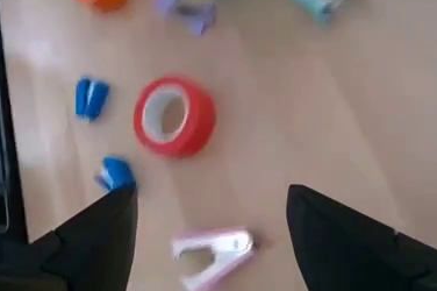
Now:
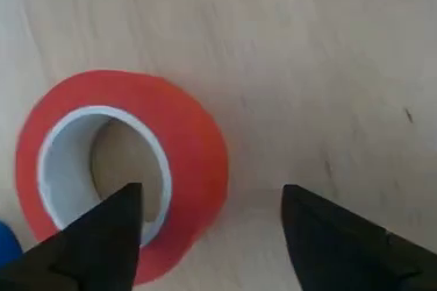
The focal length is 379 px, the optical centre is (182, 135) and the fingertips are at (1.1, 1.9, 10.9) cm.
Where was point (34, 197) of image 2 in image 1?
[140, 127]
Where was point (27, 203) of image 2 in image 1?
[137, 130]
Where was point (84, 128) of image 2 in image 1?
[160, 100]
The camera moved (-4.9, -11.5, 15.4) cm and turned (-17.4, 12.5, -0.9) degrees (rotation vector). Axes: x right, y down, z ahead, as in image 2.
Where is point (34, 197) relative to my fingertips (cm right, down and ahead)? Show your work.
In image 1: (140, 127)
Lens distortion: small
Without the rotation = (140, 127) rotated by (17.4, -12.5, 0.9) degrees = (48, 2)
Shift in y = 2 - 197 = -195 px
Pixels from centre = 2 - 135 = -133 px
Depth = (focal length × move down - pixels from centre × move ahead) / shift = (379 × (-11.5) - (-133) × 15.4) / (-195) = (-4358.5 - (-2048.2)) / (-195) = -2310.3 / (-195) = 11.8 cm
Right of the camera = (x - centre x) × depth / focal length = (34 - 182) × 11.8 / 379 = -4.6 cm
Down from the camera = (y - centre y) × depth / focal length = (197 - 135) × 11.8 / 379 = 1.9 cm
From the fingertips = (right, down, depth) - fingertips = (-4.6, 1.9, 11.8) - (1.1, 1.9, 10.9) = (-5.7, 0.0, 0.9) cm
If I closed now, would that point be between the fingertips? no
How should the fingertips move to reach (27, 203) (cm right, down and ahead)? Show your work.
In image 1: (137, 130)
Lens distortion: small
Without the rotation = (137, 130) rotated by (17.4, -12.5, 0.9) degrees = (45, 5)
Shift in y = 5 - 203 = -198 px
Pixels from centre = 5 - 135 = -130 px
Depth = (focal length × move down - pixels from centre × move ahead) / shift = (379 × (-11.5) - (-130) × 15.4) / (-198) = (-4358.5 - (-2002)) / (-198) = -2356.5 / (-198) = 11.9 cm
Right of the camera = (x - centre x) × depth / focal length = (27 - 182) × 11.9 / 379 = -4.9 cm
Down from the camera = (y - centre y) × depth / focal length = (203 - 135) × 11.9 / 379 = 2.1 cm
From the fingertips = (right, down, depth) - fingertips = (-4.9, 2.1, 11.9) - (1.1, 1.9, 10.9) = (-6.0, 0.2, 1.0) cm
If I closed now, would that point be between the fingertips? no
